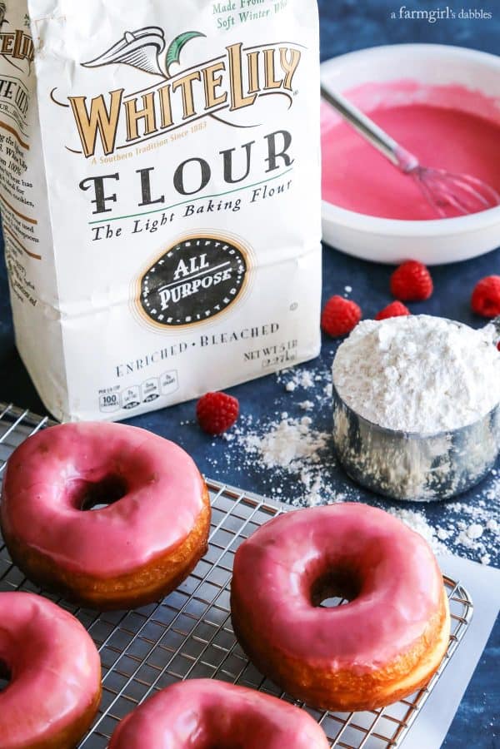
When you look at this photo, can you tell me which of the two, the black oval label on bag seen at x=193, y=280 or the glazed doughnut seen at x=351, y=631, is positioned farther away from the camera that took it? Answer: the black oval label on bag
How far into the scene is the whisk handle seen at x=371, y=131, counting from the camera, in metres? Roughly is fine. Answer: 0.92 m
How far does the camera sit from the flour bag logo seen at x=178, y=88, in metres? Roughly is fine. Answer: 0.75 m
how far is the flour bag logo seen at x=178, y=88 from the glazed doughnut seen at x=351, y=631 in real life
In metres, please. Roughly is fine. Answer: 0.25 m
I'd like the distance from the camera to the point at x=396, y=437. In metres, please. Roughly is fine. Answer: 0.77 m
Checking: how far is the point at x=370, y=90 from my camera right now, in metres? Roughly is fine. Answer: 0.99 m
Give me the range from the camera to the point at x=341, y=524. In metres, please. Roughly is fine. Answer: 0.70 m
